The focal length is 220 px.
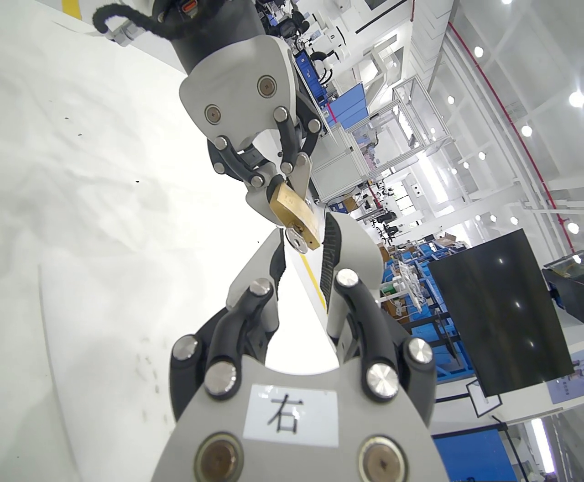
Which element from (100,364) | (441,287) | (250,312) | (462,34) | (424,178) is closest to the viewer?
(250,312)

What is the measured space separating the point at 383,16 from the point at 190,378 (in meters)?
7.06

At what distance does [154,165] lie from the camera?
0.30 m

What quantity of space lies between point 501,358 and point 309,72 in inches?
142.02

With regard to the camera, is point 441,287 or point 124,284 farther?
point 441,287

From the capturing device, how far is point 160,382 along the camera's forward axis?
20.7 cm

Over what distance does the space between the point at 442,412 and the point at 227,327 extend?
11.434ft

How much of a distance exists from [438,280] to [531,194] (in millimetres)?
4745

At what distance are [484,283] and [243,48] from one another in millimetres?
2337

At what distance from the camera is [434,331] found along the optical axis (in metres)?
2.23

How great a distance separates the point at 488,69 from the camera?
4.16m

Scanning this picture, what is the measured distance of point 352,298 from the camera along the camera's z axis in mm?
79

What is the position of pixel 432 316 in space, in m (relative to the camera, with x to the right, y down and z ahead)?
(1.291, 0.791, 2.016)

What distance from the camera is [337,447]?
0.05m

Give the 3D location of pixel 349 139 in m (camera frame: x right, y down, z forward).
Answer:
(0.785, -1.359, 3.157)

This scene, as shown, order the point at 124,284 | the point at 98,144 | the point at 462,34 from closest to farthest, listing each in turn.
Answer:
the point at 124,284
the point at 98,144
the point at 462,34

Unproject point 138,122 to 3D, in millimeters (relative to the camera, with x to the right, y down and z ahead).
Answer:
(-236, -164, 307)

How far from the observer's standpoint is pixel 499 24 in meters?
3.33

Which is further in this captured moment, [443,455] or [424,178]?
[424,178]

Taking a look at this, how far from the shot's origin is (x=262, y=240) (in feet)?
1.50

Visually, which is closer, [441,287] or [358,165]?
[441,287]

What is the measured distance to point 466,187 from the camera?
568.6cm

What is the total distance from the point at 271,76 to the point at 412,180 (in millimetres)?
6837
